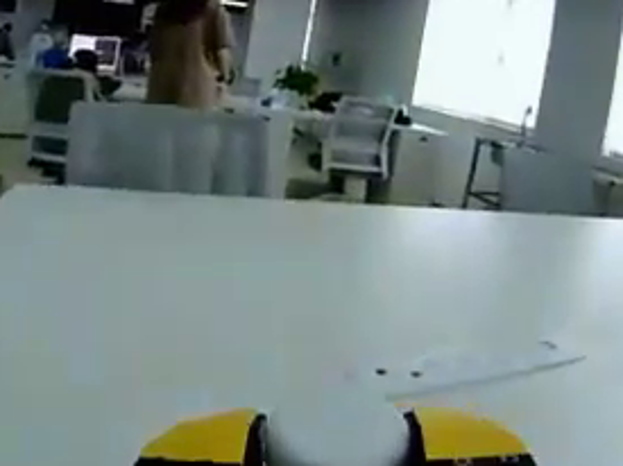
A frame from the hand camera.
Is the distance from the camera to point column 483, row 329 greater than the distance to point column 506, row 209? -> no
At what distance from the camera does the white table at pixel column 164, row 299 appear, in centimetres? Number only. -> 49.9
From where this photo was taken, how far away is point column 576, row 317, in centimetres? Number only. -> 59.1
